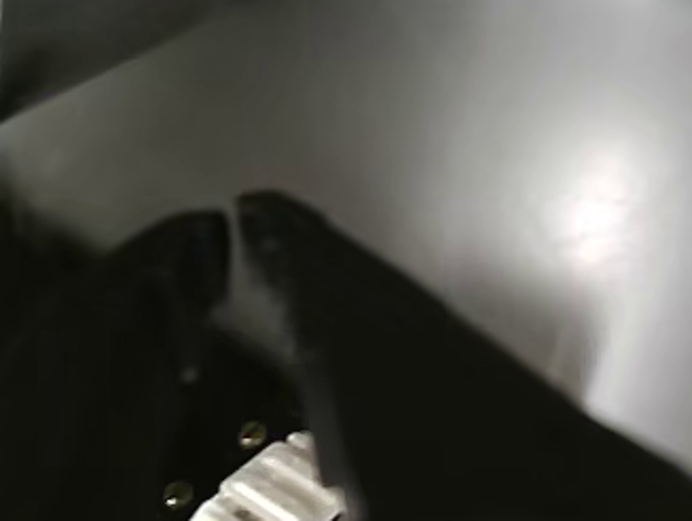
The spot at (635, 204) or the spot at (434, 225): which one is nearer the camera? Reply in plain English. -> Of the spot at (635, 204) and the spot at (434, 225), the lower depth value goes to the spot at (635, 204).
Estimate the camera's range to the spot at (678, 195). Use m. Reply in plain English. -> Looking through the camera, the spot at (678, 195) is about 0.186 meters away.
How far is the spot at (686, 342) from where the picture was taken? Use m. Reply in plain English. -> From where the picture was taken, the spot at (686, 342) is about 0.200 meters away.
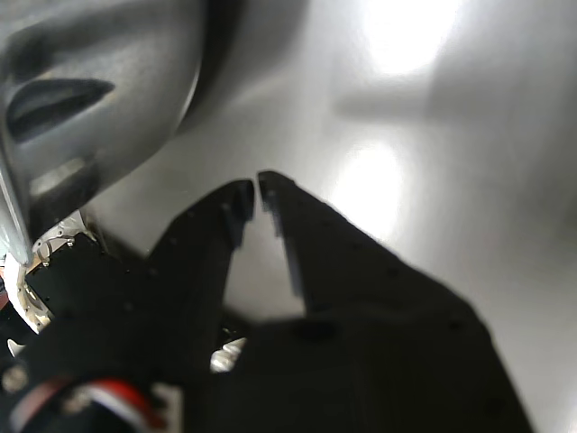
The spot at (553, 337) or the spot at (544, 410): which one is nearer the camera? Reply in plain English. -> Of the spot at (553, 337) and the spot at (544, 410), the lower depth value goes to the spot at (553, 337).
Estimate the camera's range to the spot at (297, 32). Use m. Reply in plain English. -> Looking through the camera, the spot at (297, 32) is about 0.125 meters away.
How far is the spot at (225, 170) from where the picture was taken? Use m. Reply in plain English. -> From where the picture was taken, the spot at (225, 170) is about 0.189 meters away.
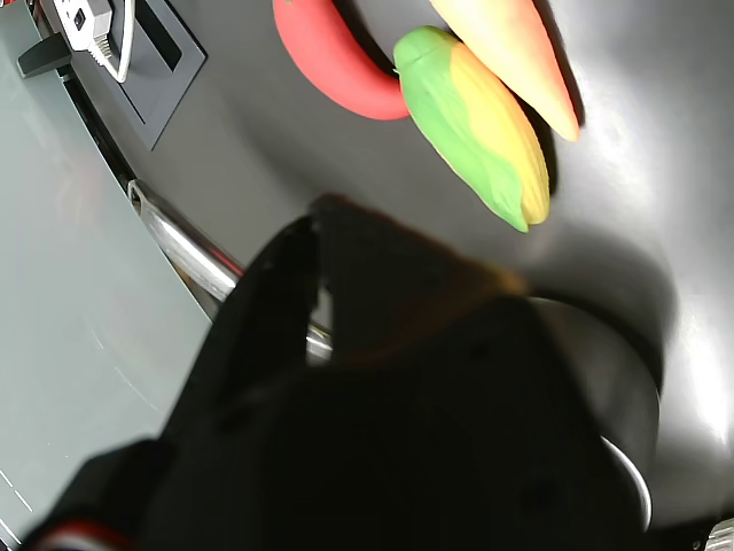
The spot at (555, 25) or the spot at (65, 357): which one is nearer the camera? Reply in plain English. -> Of the spot at (555, 25) and the spot at (65, 357), the lower depth value goes to the spot at (555, 25).
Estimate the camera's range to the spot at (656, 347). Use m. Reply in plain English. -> Looking through the camera, the spot at (656, 347) is about 0.274 meters away.
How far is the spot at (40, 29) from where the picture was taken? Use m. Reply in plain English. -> From where the picture was taken, the spot at (40, 29) is about 0.495 meters away.
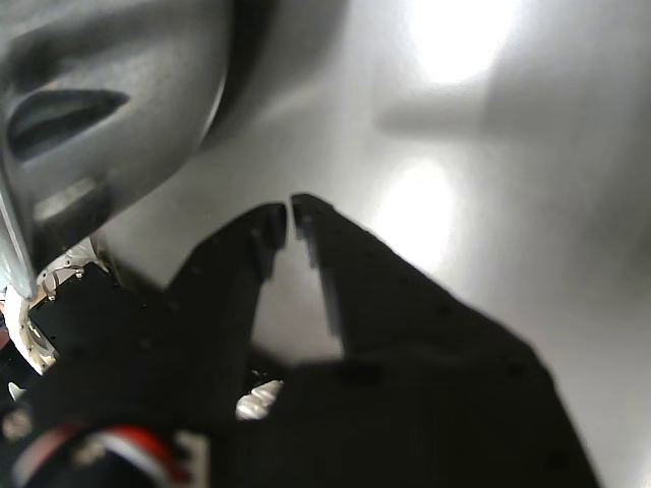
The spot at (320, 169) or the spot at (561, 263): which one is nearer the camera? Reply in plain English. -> Of the spot at (320, 169) and the spot at (561, 263), the lower depth value goes to the spot at (561, 263).
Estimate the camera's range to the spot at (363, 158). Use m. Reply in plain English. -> Looking through the camera, the spot at (363, 158) is about 0.147 meters away.
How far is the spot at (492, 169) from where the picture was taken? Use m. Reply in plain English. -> From where the picture was taken, the spot at (492, 169) is about 0.120 meters away.
